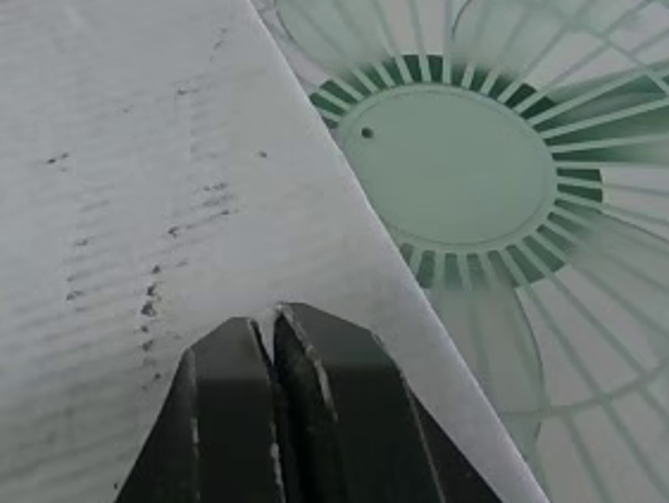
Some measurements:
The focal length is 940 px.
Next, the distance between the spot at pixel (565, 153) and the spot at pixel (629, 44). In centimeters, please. 2.6 centimeters
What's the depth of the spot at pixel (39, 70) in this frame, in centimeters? 11.9 centimeters
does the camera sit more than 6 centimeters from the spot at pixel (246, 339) Yep
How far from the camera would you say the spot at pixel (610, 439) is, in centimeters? 11.0 centimeters
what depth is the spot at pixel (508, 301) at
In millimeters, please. 120 millimeters
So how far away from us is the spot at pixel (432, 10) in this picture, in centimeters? 14.9 centimeters
